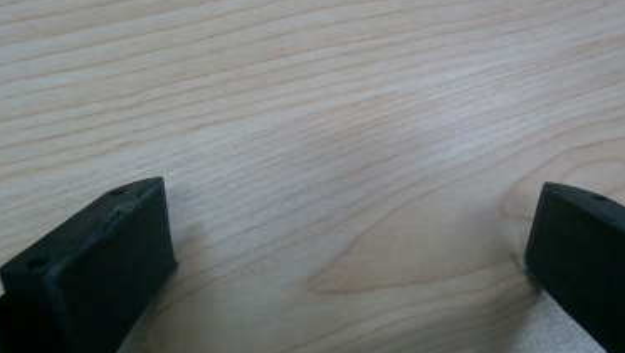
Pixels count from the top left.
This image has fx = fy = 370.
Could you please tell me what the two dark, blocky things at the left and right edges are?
The gripper's fingers.
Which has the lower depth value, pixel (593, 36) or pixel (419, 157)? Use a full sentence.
Between pixel (593, 36) and pixel (419, 157), the one more in the foreground is pixel (419, 157).
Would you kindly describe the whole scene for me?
The camera looks down at a pale surface with a flowing wood-grain pattern. Two dark gripper fingers reach in from the lower left and right edges, and nothing is resting between them.
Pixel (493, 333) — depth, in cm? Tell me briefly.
The distance between the lens and pixel (493, 333) is 8.9 cm.
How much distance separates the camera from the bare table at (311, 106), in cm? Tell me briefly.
The depth at the bare table at (311, 106) is 11.8 cm.
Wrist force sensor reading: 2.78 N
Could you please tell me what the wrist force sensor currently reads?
2.78 N
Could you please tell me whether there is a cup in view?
No, there is no cup in view.
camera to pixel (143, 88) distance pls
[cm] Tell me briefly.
Pixel (143, 88) appears at a camera distance of 12.0 cm.
